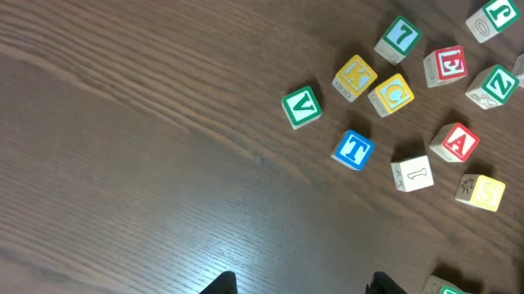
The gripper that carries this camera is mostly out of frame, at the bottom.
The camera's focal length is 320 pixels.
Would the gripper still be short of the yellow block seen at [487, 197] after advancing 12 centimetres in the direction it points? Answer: yes
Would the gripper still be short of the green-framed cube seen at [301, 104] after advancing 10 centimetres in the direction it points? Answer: yes
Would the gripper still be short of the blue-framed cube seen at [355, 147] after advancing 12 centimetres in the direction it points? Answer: yes
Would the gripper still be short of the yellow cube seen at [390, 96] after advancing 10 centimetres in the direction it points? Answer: yes
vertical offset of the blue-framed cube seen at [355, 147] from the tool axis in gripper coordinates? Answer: down: 3.7 centimetres
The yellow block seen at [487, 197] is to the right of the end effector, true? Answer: yes
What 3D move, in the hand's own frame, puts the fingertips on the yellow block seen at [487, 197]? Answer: right: 18.6 centimetres; down: 8.4 centimetres; forward: 20.5 centimetres
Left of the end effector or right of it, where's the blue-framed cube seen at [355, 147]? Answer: right
